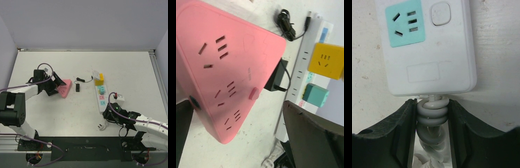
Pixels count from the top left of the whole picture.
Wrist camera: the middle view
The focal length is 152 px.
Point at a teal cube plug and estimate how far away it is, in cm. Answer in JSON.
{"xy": [315, 95], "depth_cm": 34.3}
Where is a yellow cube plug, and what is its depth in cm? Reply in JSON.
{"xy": [329, 60], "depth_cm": 29.3}
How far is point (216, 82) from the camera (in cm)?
11.4
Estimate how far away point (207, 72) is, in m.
0.103
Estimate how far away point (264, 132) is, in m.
0.360
